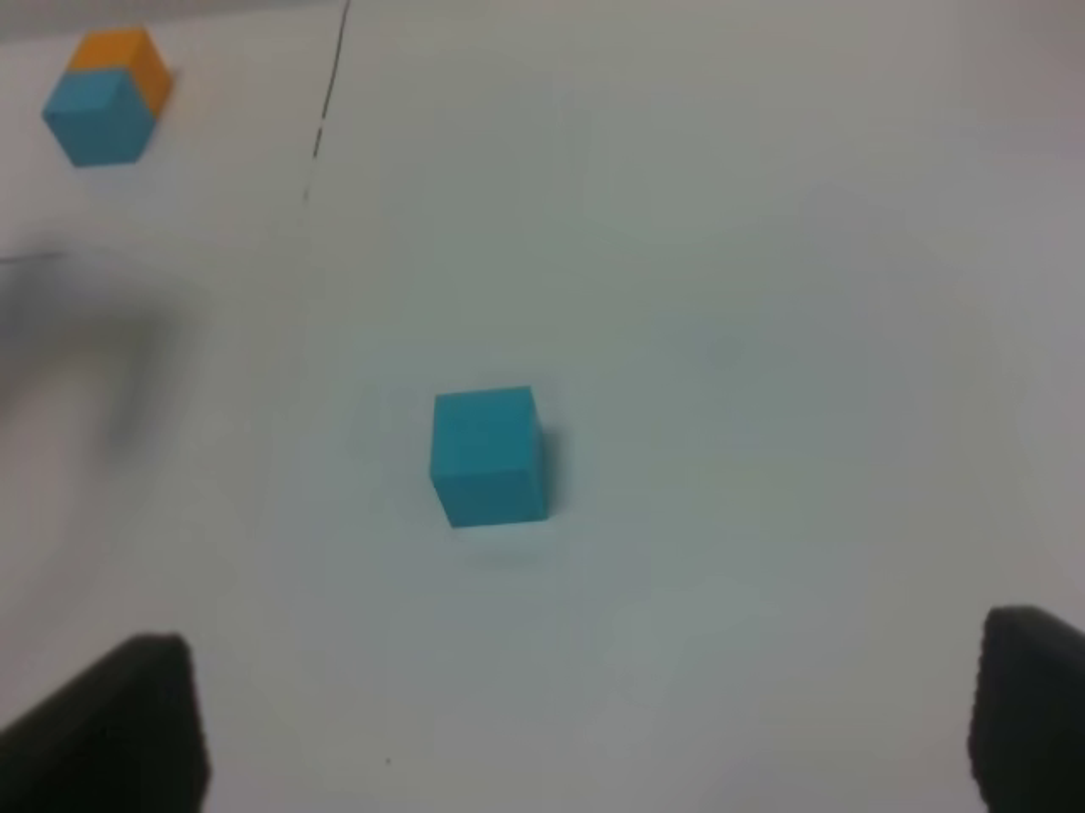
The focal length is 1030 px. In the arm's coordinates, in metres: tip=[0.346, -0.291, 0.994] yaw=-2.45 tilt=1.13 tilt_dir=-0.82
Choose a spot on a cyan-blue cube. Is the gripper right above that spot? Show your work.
Cyan-blue cube: at (489, 454)
Going straight down, the gripper lands: below the image
Gap right in the image ≈ -0.039 m
Gap up in the image ≈ 0.190 m
Image right, in the arm's axes = (cos(yaw), sin(yaw)) = (cos(-2.45), sin(-2.45)) = (-0.770, -0.638)
Image up, in the arm's axes = (-sin(yaw), cos(yaw)) = (0.638, -0.770)
Move = gap right · image right + gap up · image up = -0.039 · (-0.770, -0.638) + 0.190 · (0.638, -0.770) = (0.151, -0.121) m
New position = tip + move = (0.346, -0.291) + (0.151, -0.121) = (0.497, -0.412) m
Distance to move = √(0.151² + (-0.121)²) = 0.193 m
Lined up (within 0.02 m)? 0.193 ≥ 0.02, so no
